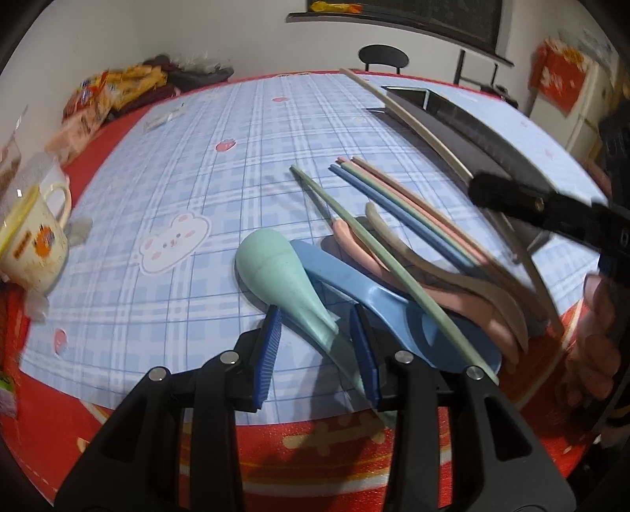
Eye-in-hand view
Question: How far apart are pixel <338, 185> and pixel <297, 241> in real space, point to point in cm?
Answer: 8.0

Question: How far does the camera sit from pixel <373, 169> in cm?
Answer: 20.9

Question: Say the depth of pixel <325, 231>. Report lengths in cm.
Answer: 17.2

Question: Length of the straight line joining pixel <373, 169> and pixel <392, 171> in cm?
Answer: 2.2

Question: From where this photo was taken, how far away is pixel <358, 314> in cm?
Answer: 10.8

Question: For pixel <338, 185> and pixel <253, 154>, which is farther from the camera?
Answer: pixel <253, 154>

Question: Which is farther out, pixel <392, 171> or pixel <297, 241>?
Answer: pixel <392, 171>

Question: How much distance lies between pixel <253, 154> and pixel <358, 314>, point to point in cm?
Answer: 20.2

